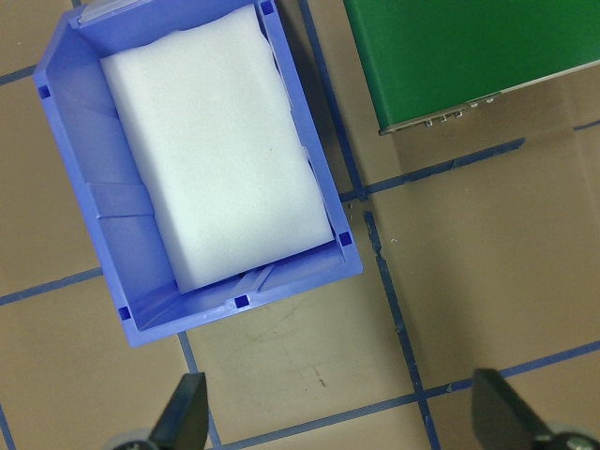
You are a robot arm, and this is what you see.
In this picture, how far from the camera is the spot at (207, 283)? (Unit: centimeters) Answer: 44.8
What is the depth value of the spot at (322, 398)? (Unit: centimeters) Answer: 48.8
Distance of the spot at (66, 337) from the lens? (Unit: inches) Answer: 19.7
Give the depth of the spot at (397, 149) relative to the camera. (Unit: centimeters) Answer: 46.5
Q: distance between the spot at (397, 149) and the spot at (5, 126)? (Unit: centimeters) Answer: 43.9
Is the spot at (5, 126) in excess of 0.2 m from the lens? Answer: Yes
